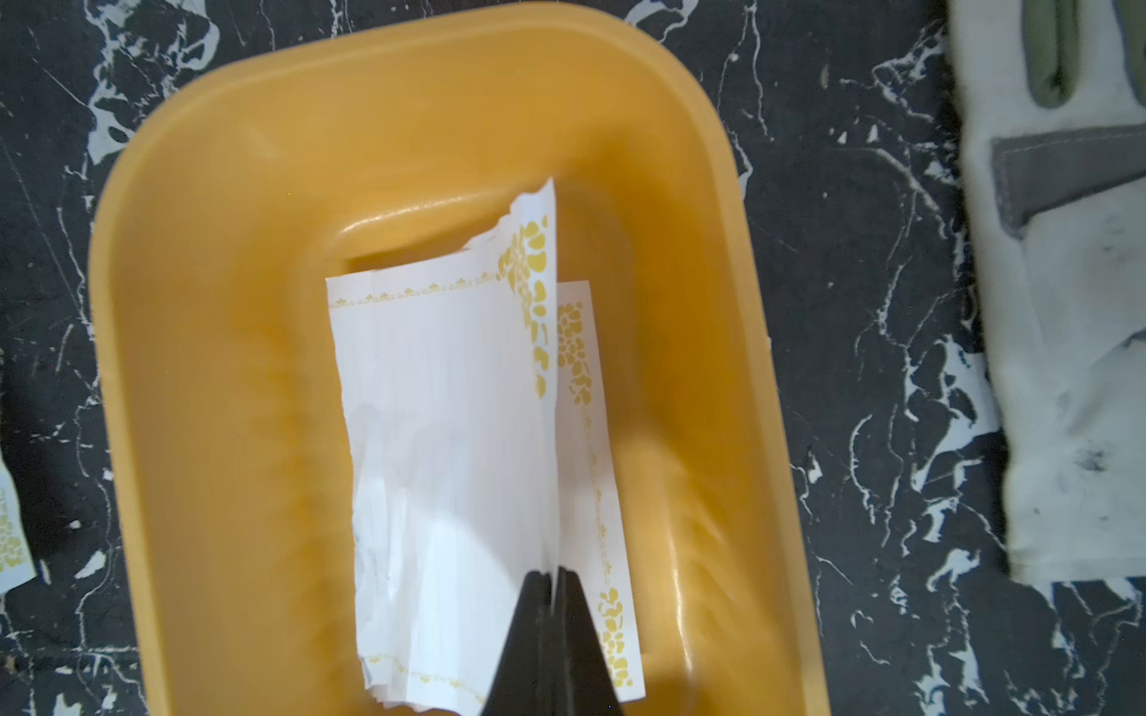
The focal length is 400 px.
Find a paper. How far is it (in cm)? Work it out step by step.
Pixel: (459, 326)
Endpoints: (355, 473), (607, 438)
Size in the image = √((607 - 355)² + (473 - 438)²) = 254 px
Actual size ≈ 9.4 cm
Distance from the camera = focal length · actual size / size in the image = 400 · 9.4 / 254 = 14.8 cm
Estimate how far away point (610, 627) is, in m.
0.074
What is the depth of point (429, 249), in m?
0.155
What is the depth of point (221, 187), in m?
0.116
